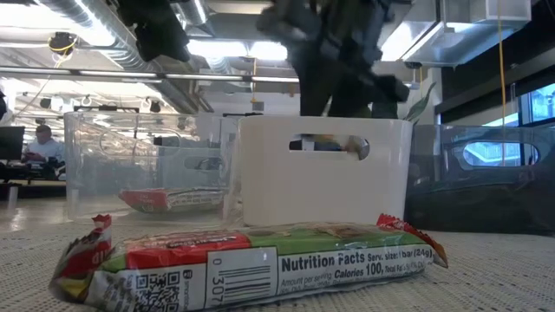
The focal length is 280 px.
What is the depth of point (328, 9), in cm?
30.0
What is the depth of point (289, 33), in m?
0.254
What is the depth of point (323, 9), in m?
0.303
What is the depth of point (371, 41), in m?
0.271
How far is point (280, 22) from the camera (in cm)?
22.5
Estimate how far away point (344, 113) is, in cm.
29.2
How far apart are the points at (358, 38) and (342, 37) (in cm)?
1.4
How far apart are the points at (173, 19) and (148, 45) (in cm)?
6.8
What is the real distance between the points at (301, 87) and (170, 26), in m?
0.197
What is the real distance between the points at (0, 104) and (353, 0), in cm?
49.0
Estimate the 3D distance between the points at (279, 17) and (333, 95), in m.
0.119
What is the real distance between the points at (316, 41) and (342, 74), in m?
0.077
